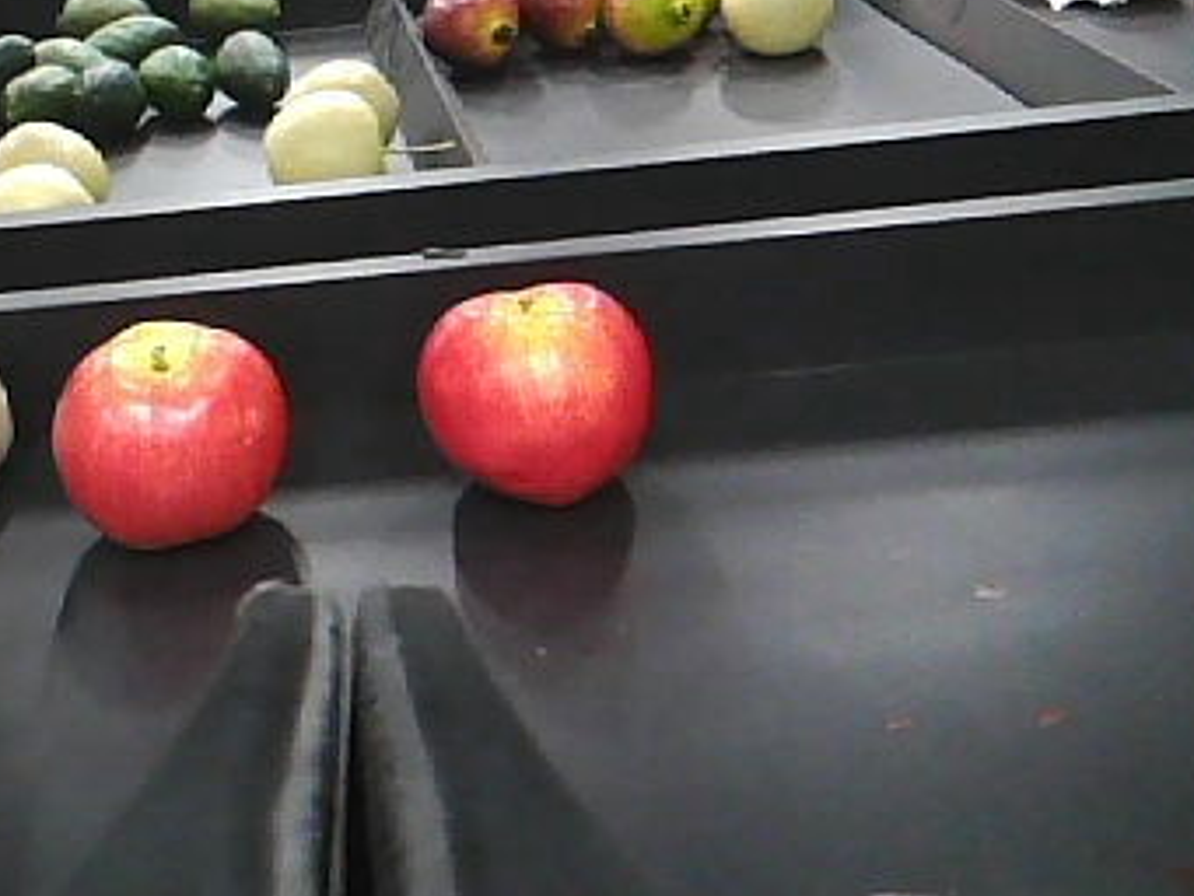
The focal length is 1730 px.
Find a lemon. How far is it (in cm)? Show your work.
Pixel: (323, 134)
Endpoints: (264, 136), (379, 136)
Size in pixels = 379 - 264 = 115 px
Real size ~ 7.3 cm
Distance from the camera = focal length * real size / size in pixels = 1730 * 7.3 / 115 = 109.8 cm
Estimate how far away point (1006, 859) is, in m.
0.49
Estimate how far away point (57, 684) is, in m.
0.64
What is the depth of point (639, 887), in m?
0.08
